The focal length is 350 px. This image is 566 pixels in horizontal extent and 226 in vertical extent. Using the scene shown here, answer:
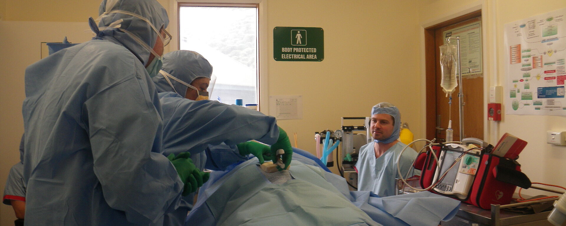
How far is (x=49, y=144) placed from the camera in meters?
0.81

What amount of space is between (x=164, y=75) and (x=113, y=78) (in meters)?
0.74

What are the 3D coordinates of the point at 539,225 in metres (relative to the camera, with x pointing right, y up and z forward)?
(1.11, -0.48, 1.50)

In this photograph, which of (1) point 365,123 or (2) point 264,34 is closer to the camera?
(1) point 365,123

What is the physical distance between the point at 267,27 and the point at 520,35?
7.21 feet

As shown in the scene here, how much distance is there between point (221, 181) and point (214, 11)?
275cm

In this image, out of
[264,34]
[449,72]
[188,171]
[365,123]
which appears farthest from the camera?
[264,34]

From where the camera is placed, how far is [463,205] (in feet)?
5.25

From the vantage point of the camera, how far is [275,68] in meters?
3.64

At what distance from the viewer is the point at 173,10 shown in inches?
138

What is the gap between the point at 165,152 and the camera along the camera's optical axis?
1.14 m

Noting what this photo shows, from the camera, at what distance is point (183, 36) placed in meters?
3.64

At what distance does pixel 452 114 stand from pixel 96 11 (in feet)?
12.0

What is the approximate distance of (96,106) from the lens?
0.81 m

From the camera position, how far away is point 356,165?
114 inches

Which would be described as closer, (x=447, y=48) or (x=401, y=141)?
(x=447, y=48)

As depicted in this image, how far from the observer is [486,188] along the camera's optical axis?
1.50 m

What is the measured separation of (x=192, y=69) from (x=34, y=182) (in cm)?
87

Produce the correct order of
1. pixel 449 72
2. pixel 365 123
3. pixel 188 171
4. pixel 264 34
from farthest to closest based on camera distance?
1. pixel 264 34
2. pixel 365 123
3. pixel 449 72
4. pixel 188 171

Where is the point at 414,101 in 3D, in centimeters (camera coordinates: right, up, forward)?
(147, 13, 389)

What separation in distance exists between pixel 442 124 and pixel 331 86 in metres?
1.23

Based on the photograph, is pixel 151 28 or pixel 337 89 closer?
pixel 151 28

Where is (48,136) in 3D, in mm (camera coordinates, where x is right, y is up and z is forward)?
(-552, -55, 822)
